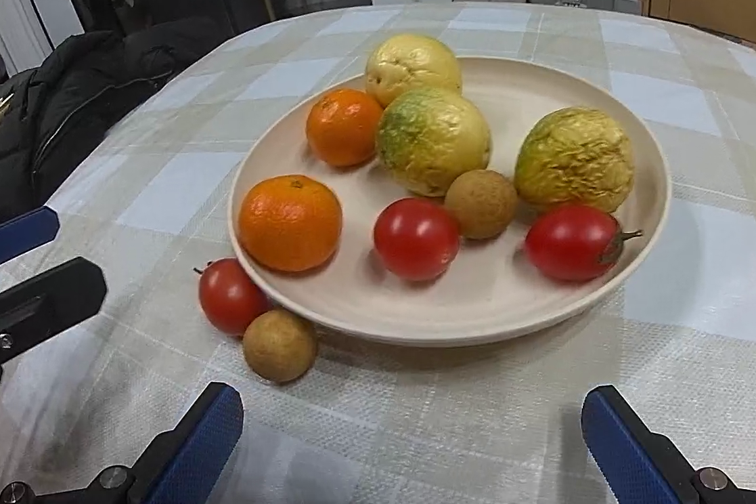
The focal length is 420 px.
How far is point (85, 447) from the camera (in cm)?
13.1
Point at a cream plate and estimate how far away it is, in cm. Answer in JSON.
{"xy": [491, 294], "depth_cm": 14.9}
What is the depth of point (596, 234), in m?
0.127
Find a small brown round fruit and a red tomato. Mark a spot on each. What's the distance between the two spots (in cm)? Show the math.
Small brown round fruit: at (281, 340), depth ~ 12.8 cm
Red tomato: at (416, 236), depth ~ 13.8 cm
Offset across the image ~ 5.5 cm
Depth offset = 13.8 - 12.8 = 1.0 cm
Straight-line distance = sqrt(offset across the image**2 + depth offset**2) = sqrt(5.5**2 + 1.0**2) = 5.6 cm
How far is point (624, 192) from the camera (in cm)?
14.0
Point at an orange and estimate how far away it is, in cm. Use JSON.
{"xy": [288, 218], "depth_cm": 14.5}
